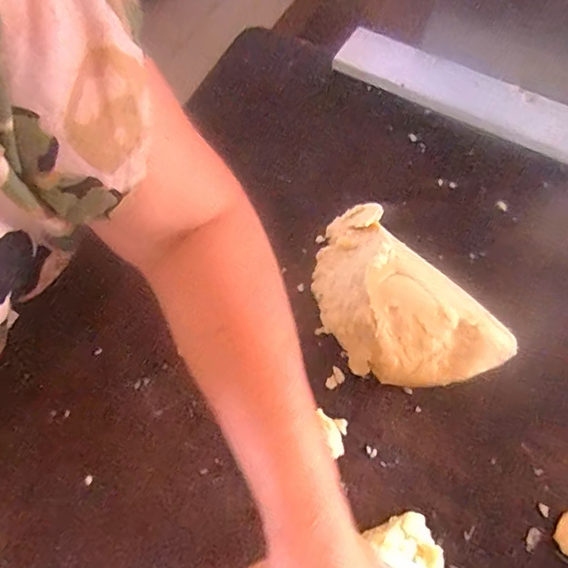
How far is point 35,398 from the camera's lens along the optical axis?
49.6 centimetres

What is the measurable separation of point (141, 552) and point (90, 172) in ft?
1.249

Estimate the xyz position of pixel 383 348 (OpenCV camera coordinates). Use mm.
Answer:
(102, 66, 490)

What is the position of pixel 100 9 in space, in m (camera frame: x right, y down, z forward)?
(-0.081, -0.122, 0.212)

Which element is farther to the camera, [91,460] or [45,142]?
[91,460]

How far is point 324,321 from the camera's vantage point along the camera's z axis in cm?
54.2

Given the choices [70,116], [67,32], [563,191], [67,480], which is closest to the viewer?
[67,32]

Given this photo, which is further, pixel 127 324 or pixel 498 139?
pixel 498 139

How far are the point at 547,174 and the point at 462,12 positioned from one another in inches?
14.12

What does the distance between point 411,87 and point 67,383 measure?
595 mm

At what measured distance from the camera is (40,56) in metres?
0.209

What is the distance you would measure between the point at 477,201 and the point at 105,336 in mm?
515

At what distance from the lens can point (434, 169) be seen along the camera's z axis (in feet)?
2.246

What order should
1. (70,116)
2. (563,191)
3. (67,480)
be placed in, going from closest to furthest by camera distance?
1. (70,116)
2. (67,480)
3. (563,191)

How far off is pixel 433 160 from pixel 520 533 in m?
0.473

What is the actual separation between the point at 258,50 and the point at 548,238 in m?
0.516

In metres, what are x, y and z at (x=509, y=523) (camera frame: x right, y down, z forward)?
(0.225, 0.238, 0.477)

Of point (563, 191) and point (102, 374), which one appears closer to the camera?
point (102, 374)

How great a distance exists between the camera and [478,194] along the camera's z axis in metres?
0.667

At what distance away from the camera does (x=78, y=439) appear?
492 millimetres

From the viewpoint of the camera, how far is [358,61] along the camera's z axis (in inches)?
27.50

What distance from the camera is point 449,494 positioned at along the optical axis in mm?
480

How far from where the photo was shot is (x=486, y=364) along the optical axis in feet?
1.560
